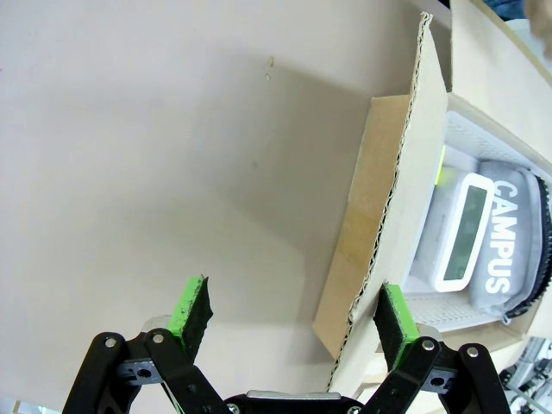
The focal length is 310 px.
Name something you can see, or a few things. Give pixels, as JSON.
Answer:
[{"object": "basket", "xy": [448, 142]}]

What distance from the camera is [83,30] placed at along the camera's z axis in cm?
19.5

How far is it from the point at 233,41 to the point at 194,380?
9.83 inches

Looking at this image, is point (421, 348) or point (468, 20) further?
point (468, 20)

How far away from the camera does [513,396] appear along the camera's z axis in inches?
43.15

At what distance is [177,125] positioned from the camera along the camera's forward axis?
241 mm

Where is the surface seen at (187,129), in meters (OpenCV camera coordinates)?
(-0.073, -0.067, 0.245)

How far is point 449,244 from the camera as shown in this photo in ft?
0.950

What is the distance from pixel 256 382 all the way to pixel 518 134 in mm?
385

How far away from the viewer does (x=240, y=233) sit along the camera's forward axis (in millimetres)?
280

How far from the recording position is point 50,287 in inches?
9.19

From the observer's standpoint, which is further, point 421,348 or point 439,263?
point 439,263

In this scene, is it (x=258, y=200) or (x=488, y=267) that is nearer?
(x=258, y=200)

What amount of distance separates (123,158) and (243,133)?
0.103 m

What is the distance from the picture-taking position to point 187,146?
9.77 inches

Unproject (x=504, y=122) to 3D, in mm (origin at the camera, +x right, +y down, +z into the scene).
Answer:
(199, -78, 215)

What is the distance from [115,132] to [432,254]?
12.78 inches

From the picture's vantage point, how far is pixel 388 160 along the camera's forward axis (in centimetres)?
25.4
